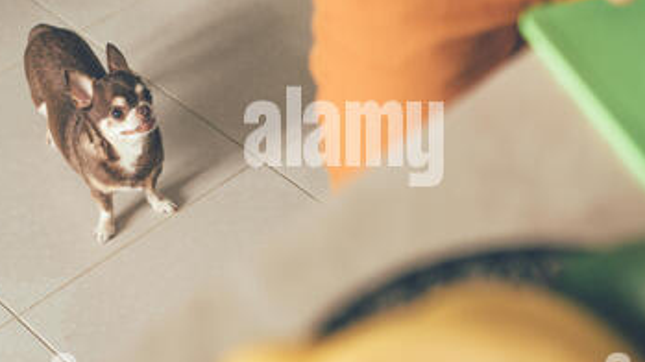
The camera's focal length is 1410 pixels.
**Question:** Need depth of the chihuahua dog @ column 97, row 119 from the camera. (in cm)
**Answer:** About 178.3 cm.

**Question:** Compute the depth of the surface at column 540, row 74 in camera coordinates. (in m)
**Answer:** About 1.120 m.

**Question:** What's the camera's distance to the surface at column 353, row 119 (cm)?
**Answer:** 131.9 cm or so.

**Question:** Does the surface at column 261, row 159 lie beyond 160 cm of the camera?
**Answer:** Yes

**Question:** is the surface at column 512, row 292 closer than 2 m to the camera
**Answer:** Yes

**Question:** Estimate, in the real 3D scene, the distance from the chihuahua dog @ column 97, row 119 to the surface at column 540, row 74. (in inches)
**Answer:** About 31.9 in.

